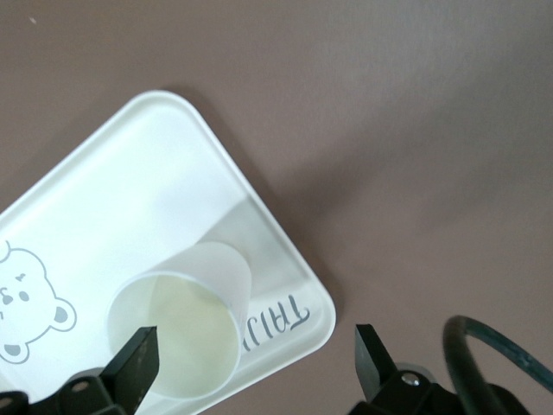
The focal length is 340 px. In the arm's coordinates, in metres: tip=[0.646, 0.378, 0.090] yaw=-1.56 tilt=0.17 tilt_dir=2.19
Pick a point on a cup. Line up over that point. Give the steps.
Cup: at (193, 296)
Where the gripper would land: (279, 263)
Error right in the image ≈ -0.060 m
Error up in the image ≈ -0.019 m
Image right, in the arm's axes = (cos(yaw), sin(yaw)) = (cos(-1.56), sin(-1.56)) = (0.011, -1.000)
Image up, in the arm's axes = (-sin(yaw), cos(yaw)) = (1.000, 0.011)
Move = error right * image right + error up * image up = -0.060 * (0.011, -1.000) + (-0.019) * (1.000, 0.011) = (-0.020, 0.060) m
Goal = tip + move = (0.646, 0.378) + (-0.020, 0.060) = (0.626, 0.438) m
Distance to move = sqrt((-0.020)^2 + 0.060^2) = 0.063 m
Lined up to begin with (within 0.02 m)? 0.063 >= 0.02, so no
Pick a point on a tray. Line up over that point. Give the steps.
Tray: at (152, 186)
Where the gripper would land: (279, 263)
Error right in the image ≈ -0.093 m
Error up in the image ≈ 0.058 m
Image right, in the arm's axes = (cos(yaw), sin(yaw)) = (cos(-1.56), sin(-1.56)) = (0.011, -1.000)
Image up, in the arm's axes = (-sin(yaw), cos(yaw)) = (1.000, 0.011)
Move = error right * image right + error up * image up = -0.093 * (0.011, -1.000) + 0.058 * (1.000, 0.011) = (0.057, 0.094) m
Goal = tip + move = (0.646, 0.378) + (0.057, 0.094) = (0.703, 0.472) m
Distance to move = sqrt(0.057^2 + 0.094^2) = 0.110 m
Lined up to begin with (within 0.02 m)? 0.110 >= 0.02, so no
